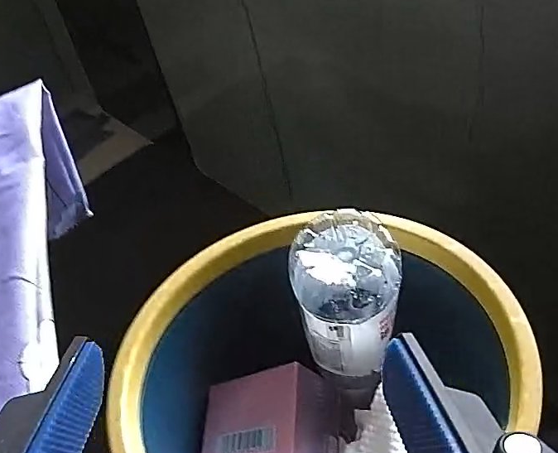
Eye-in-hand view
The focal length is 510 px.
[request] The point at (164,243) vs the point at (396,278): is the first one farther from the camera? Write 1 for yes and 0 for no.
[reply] 1
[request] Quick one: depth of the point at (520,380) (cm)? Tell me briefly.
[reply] Roughly 23.1cm from the viewpoint.
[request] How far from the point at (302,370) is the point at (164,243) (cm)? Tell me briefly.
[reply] The distance is about 101.2cm.
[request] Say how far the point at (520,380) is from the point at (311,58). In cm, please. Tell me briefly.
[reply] Just about 58.3cm.
